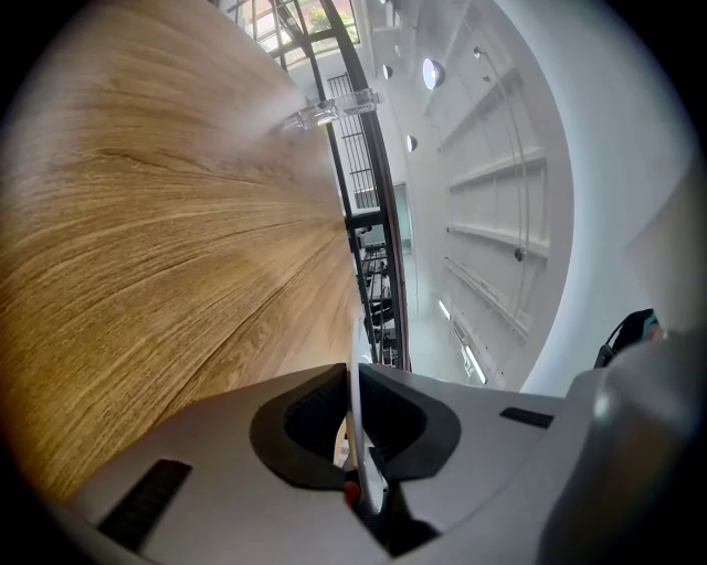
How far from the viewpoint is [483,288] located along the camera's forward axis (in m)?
3.38

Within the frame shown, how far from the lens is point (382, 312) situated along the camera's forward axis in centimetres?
243.2

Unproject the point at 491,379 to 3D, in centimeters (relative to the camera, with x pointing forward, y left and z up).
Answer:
(273.3, -313.1, -217.4)

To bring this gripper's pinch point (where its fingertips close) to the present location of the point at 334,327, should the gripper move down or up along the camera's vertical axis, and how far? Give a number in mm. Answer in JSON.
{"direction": "down", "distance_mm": 66}

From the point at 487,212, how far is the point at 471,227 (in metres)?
0.74

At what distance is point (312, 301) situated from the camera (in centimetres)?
32.3

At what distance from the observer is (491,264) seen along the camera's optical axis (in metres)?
3.14

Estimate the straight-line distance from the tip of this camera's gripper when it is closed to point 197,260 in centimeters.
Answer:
15.7

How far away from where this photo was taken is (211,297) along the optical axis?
12.4 cm

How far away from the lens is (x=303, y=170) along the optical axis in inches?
13.19

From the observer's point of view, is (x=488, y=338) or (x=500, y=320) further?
(x=488, y=338)

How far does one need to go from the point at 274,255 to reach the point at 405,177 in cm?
587.2

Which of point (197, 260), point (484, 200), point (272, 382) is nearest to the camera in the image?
point (272, 382)

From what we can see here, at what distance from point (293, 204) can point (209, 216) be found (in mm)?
182

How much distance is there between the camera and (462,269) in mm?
4441

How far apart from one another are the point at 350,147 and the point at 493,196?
14.005 ft

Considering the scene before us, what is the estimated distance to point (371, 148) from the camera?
646mm

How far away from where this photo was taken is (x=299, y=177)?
0.32 meters

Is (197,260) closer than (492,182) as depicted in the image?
Yes

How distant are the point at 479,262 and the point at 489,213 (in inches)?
48.62

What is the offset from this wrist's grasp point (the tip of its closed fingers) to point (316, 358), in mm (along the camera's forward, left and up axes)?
(196, 75, -97)

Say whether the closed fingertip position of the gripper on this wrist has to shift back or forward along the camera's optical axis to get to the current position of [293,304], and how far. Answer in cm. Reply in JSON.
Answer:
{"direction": "forward", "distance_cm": 14.8}

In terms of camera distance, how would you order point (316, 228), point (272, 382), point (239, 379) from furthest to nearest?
point (316, 228) > point (239, 379) > point (272, 382)

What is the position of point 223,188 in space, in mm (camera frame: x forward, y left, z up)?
(139, 136, 101)

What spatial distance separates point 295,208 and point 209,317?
9.64 inches

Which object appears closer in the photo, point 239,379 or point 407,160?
point 239,379

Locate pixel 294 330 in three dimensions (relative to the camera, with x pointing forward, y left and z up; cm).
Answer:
(25.0, 8.9, -7.7)
